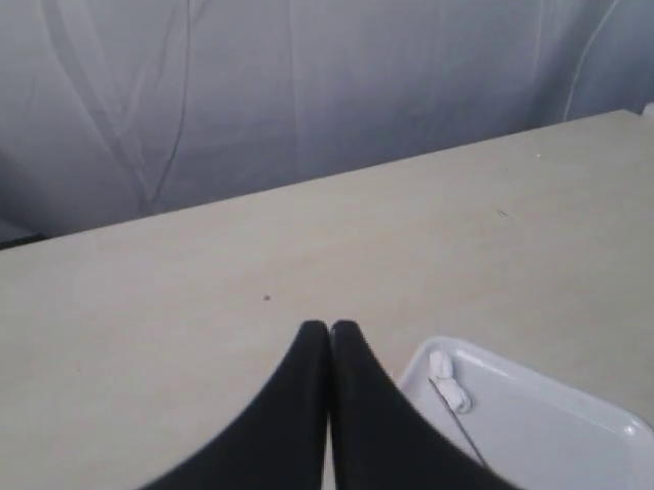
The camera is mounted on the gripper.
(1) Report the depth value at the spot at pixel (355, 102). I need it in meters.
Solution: About 0.808 m
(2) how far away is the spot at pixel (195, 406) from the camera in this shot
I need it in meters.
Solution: About 0.426 m
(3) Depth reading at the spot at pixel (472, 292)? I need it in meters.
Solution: About 0.538 m
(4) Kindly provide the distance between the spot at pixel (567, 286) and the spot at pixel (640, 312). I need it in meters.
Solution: About 0.070 m
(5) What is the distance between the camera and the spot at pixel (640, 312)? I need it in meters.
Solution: About 0.519 m
